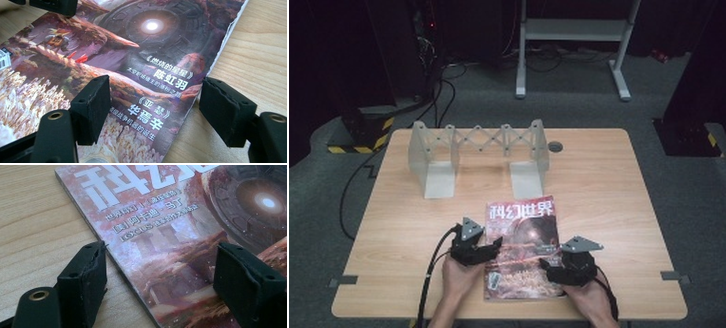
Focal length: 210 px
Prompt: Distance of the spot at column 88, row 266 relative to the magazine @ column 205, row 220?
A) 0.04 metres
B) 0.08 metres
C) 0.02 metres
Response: B

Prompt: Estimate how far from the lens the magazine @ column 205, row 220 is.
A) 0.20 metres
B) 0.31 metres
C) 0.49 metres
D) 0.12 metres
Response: D

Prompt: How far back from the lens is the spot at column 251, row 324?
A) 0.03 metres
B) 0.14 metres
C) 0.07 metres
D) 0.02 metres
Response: C

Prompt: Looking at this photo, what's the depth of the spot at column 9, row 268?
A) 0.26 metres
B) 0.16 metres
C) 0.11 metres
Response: C

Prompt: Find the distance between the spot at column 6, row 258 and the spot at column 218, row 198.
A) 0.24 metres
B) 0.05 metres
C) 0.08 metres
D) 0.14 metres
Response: D

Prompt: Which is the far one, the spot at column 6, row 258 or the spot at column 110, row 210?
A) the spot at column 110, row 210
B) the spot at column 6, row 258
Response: A

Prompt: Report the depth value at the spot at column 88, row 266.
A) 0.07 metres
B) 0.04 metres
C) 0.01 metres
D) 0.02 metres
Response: A

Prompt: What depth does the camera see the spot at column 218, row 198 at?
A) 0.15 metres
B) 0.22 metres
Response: A

